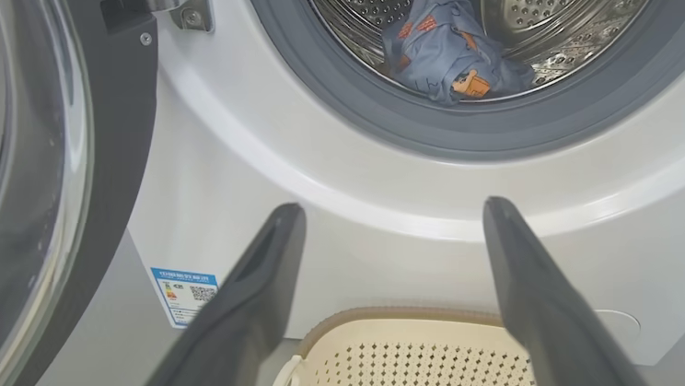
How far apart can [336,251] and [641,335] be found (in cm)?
35.6

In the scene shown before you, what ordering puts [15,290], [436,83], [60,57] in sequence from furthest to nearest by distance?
[436,83], [15,290], [60,57]

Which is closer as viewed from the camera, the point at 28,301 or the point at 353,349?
the point at 28,301

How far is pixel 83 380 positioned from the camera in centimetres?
55.3

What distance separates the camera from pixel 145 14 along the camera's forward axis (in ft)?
0.91

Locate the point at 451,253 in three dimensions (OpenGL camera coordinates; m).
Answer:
(0.104, -0.058, -0.414)

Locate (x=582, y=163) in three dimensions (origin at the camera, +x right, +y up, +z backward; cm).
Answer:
(20.1, 2.3, -34.9)

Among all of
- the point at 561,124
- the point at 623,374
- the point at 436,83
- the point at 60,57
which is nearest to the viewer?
the point at 623,374

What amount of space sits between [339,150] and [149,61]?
15.5 centimetres

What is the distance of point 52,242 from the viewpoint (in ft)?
0.59

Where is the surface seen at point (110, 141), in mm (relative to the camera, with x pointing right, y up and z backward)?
(-132, 30, -278)

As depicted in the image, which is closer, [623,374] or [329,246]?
[623,374]

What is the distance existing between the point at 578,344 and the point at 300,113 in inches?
12.46

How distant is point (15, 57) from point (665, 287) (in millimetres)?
523

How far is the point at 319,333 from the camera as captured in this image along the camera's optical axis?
0.43m

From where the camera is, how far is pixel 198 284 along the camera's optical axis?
0.50 m

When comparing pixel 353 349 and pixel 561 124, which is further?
pixel 353 349

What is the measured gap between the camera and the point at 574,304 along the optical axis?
0.230 feet

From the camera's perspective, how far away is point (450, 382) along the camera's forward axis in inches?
19.45

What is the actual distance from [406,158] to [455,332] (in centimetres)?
19.4

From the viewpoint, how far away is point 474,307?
1.511ft

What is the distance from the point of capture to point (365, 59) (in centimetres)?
40.1

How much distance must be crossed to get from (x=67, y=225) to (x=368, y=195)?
0.840 ft
